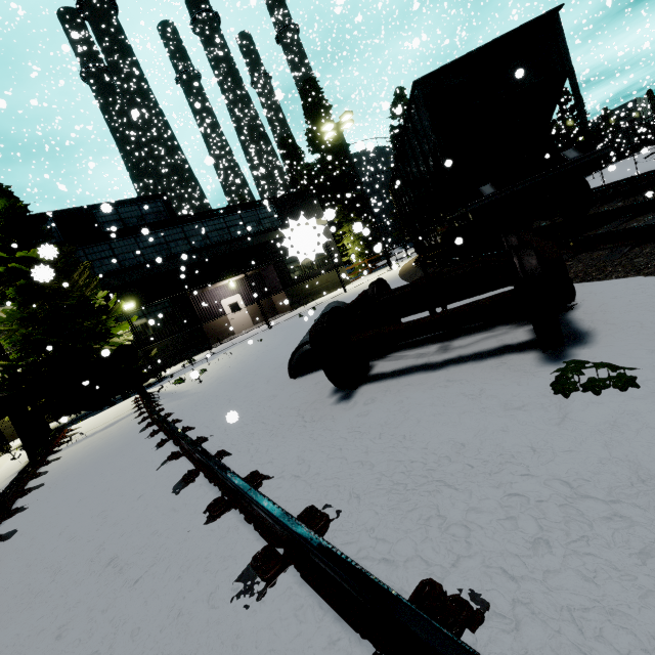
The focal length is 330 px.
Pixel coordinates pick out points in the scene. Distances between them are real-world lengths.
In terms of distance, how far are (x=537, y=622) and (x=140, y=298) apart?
19846 millimetres

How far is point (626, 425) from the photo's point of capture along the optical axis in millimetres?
1777

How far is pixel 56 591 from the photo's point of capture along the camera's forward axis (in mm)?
2232

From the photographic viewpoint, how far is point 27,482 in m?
5.32

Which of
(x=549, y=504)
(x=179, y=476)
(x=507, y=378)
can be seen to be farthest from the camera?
(x=179, y=476)

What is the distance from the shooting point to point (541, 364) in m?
2.74

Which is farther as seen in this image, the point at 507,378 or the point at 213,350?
the point at 213,350

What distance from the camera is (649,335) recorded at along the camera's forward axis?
2535 millimetres

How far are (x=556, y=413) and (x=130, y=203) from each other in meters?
24.4

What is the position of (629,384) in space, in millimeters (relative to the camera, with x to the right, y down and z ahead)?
(1850, 348, 2004)

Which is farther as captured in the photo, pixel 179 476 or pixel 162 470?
pixel 162 470

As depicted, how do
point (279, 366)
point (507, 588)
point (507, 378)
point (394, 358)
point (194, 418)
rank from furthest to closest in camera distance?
point (279, 366)
point (194, 418)
point (394, 358)
point (507, 378)
point (507, 588)

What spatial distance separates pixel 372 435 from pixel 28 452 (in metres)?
8.51

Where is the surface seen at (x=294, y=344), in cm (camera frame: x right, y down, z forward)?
(-90, 46, 890)

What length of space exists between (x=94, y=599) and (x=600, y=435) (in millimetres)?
3108

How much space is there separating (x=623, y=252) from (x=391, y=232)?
38436 mm

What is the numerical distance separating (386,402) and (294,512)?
58.9 inches

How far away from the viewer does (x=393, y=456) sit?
2.26 meters

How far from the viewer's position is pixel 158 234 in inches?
730

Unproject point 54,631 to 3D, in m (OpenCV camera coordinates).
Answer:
(-1.55, 1.73, 1.86)

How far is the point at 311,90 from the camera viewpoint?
32.2 metres

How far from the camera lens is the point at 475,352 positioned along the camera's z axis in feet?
11.5
